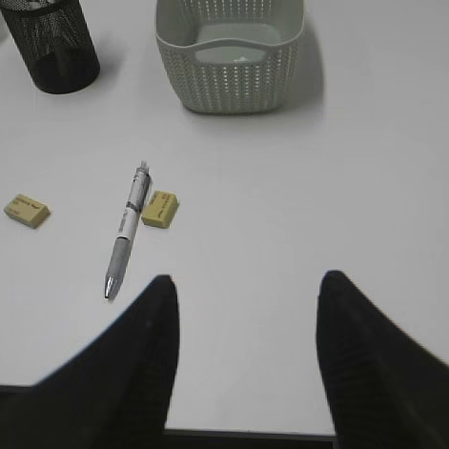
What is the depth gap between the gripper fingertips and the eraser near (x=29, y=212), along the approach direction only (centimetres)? 27.8 centimetres.
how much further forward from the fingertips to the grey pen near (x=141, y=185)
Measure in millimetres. 303 millimetres.
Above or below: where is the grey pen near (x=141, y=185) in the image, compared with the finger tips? Above.
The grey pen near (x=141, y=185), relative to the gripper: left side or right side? Left.
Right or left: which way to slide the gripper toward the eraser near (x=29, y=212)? Left.
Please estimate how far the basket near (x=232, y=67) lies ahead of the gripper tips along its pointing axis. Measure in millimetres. 355 millimetres.
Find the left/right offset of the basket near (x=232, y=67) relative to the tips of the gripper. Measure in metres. 0.010 metres left.
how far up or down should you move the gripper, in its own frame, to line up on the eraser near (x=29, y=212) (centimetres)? 9.7 centimetres down.
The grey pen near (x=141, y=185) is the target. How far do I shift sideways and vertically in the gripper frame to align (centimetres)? 9.4 centimetres left, 8.2 centimetres down.
